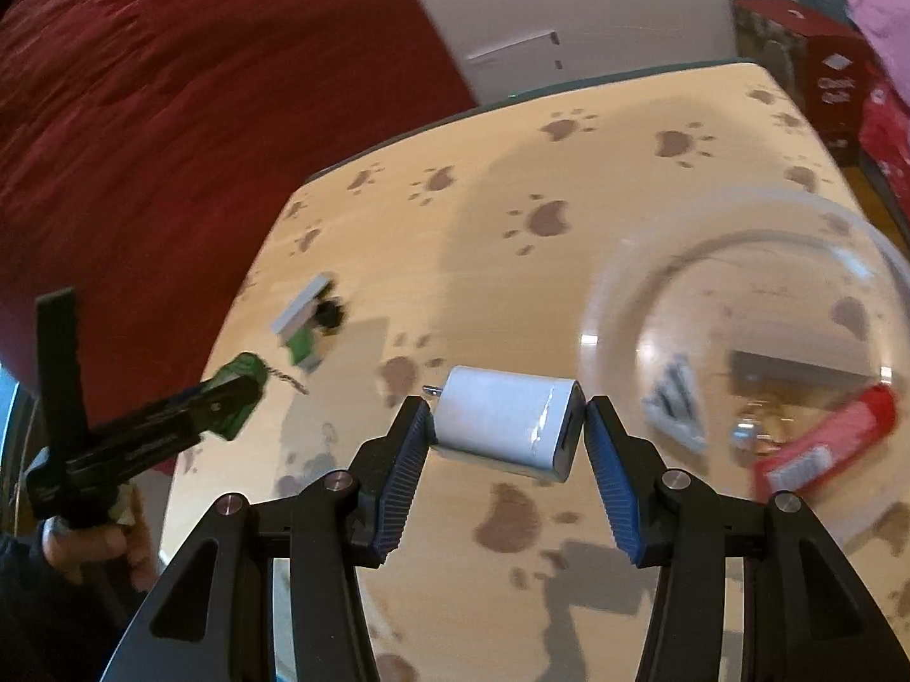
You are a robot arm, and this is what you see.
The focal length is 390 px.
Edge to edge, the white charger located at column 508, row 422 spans 3 cm.
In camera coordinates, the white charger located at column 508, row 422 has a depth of 11 cm.
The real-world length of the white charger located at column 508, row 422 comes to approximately 5 cm.
